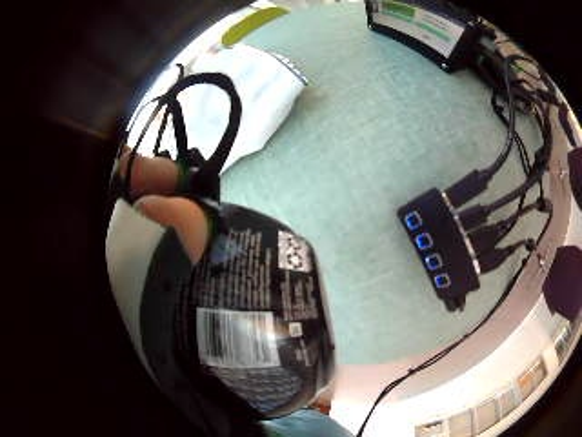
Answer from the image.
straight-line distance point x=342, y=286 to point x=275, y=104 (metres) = 0.200
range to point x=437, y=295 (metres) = 0.101
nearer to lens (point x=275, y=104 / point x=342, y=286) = point x=275, y=104
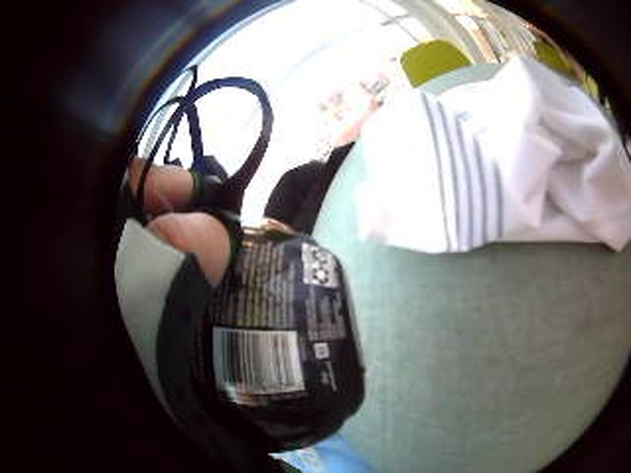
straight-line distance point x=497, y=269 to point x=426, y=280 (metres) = 0.068
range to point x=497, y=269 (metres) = 0.106
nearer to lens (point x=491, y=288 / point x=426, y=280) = point x=491, y=288
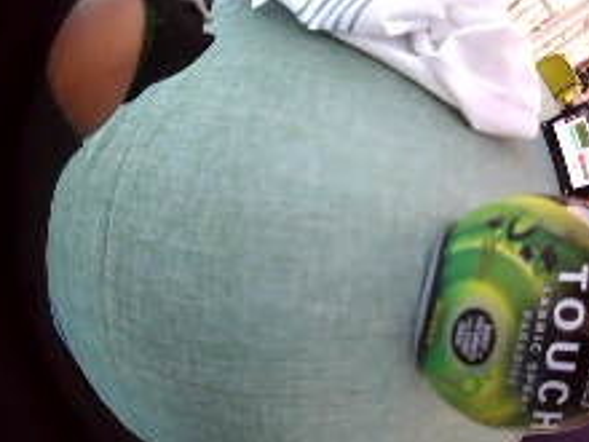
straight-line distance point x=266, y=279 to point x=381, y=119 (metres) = 0.121
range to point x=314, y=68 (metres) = 0.129
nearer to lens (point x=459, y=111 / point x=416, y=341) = point x=416, y=341
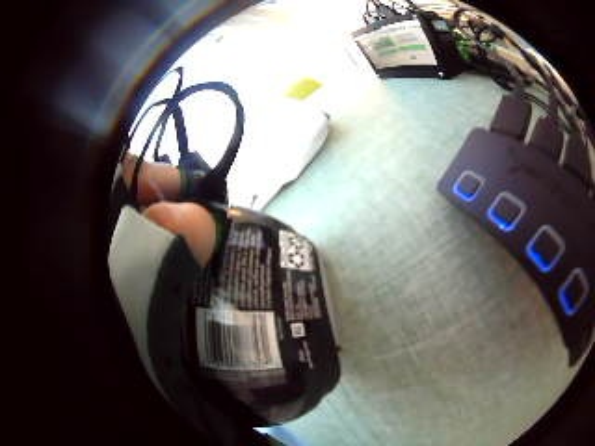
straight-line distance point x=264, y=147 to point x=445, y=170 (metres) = 0.196
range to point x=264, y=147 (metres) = 0.159
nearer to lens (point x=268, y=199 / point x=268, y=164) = point x=268, y=164
